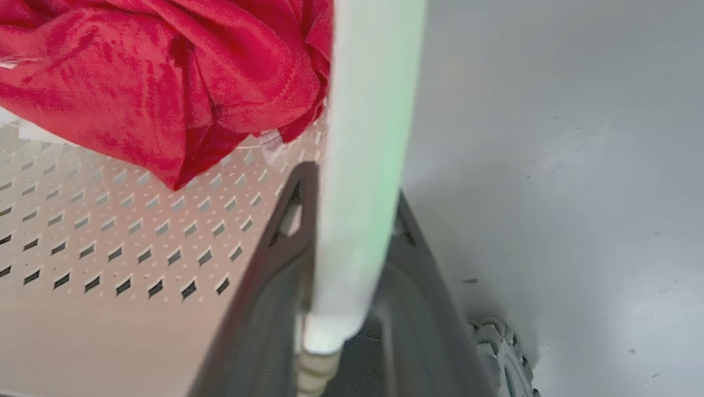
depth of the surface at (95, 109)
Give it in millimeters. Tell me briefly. The z-distance from the camera to the surface at (95, 109) is 180 millimeters.
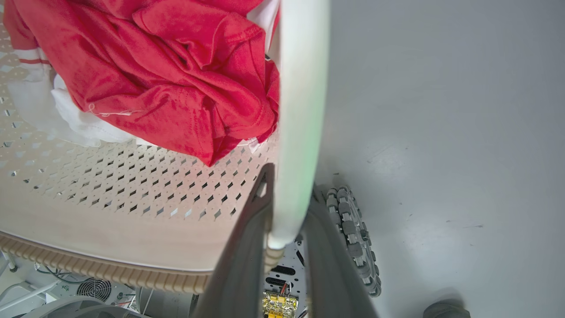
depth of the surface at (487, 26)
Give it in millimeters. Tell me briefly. The z-distance from the camera to the surface at (487, 26) is 310 millimeters.
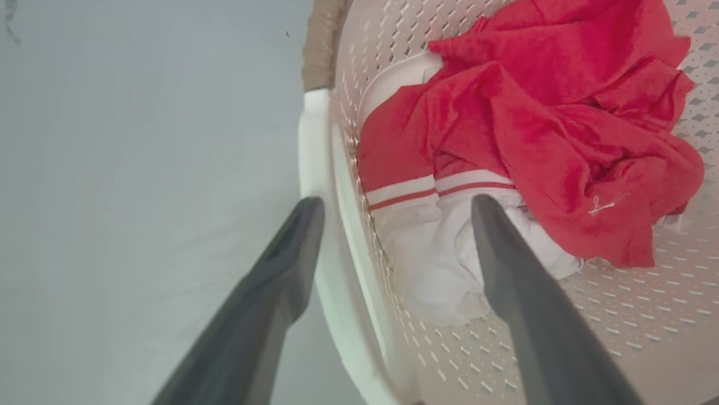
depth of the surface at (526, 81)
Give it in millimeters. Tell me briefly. The z-distance from the camera to the surface at (526, 81) is 238 millimeters.
